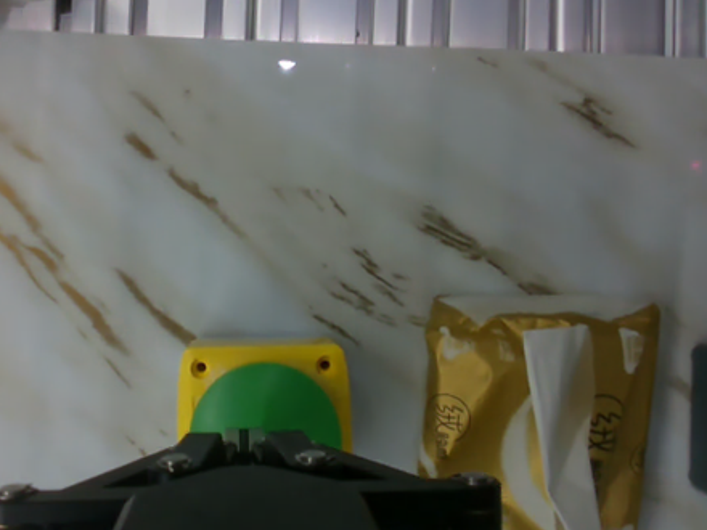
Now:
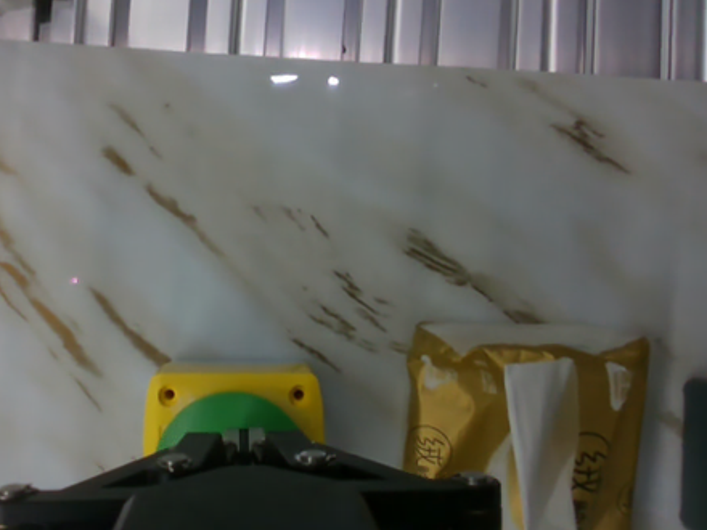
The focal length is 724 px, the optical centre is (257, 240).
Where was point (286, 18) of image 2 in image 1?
[301, 4]
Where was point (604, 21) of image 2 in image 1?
[609, 1]
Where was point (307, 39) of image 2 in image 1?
[322, 24]
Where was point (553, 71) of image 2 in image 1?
[561, 50]
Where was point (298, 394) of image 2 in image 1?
[324, 364]
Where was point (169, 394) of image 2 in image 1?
[201, 367]
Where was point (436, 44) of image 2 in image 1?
[447, 27]
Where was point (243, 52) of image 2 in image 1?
[259, 37]
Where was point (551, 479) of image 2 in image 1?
[569, 439]
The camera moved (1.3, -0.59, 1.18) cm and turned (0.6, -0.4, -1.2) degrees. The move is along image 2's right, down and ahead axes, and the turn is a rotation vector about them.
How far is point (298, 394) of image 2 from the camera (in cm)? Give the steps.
In image 1: (324, 364)
Lens distortion: small
Without the rotation = (324, 364) rotated by (-0.6, 0.4, 1.2) degrees = (327, 373)
Shift in x = 327 - 298 = 29 px
Pixels from centre = 327 - 257 = 70 px
Depth = (focal length * move right - pixels from centre * move ahead) / shift = (724 * 1.3 - 70 * 1.18) / 29 = (941.2 - 82.6) / 29 = 858.6 / 29 = 29.6 cm
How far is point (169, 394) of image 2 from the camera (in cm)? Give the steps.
In image 1: (201, 367)
Lens distortion: small
Without the rotation = (201, 367) rotated by (-0.6, 0.4, 1.2) degrees = (203, 374)
Shift in x = 203 - 169 = 34 px
Pixels from centre = 203 - 257 = -54 px
Depth = (focal length * move right - pixels from centre * move ahead) / shift = (724 * 1.3 - (-54) * 1.18) / 34 = (941.2 - (-63.72)) / 34 = 1004.92 / 34 = 29.6 cm
